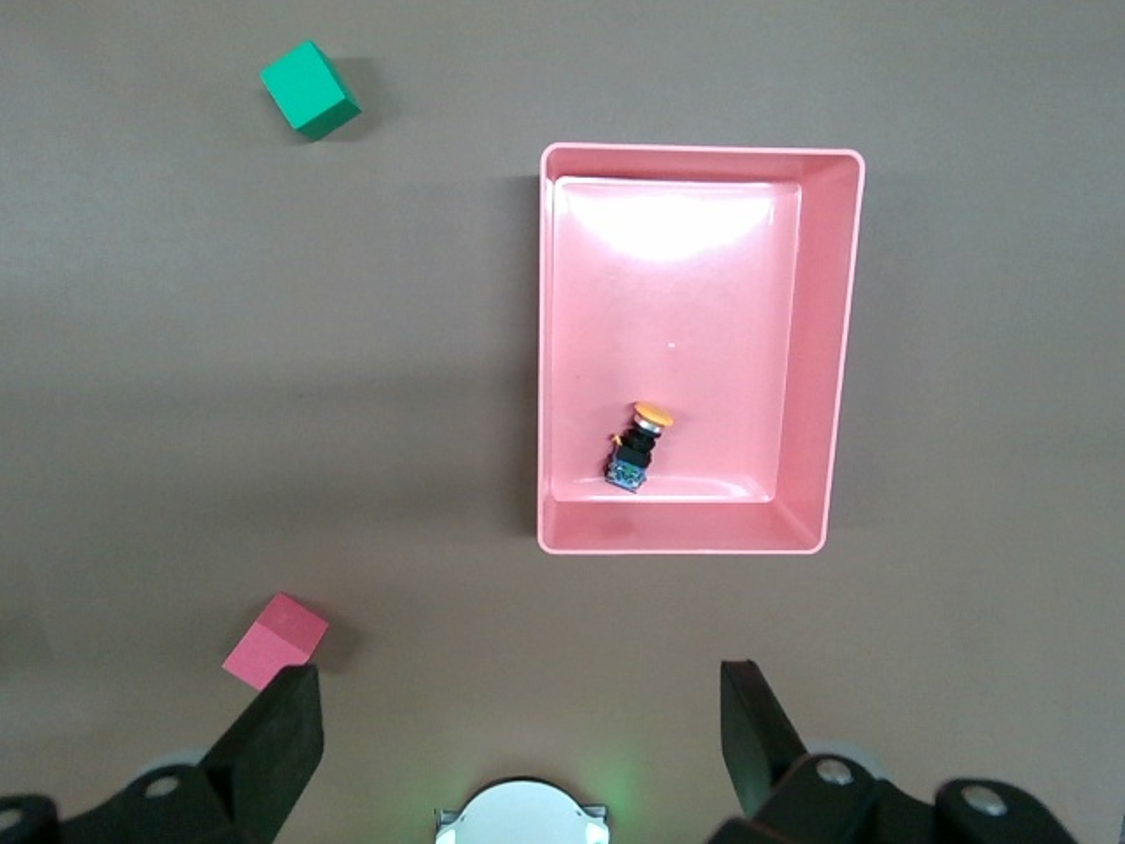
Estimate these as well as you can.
Out of the bin and the red cube @ column 276, row 642, closest to the camera is the bin.
A gripper closing on the green cube @ column 310, row 88 needs an opening of about five centimetres.
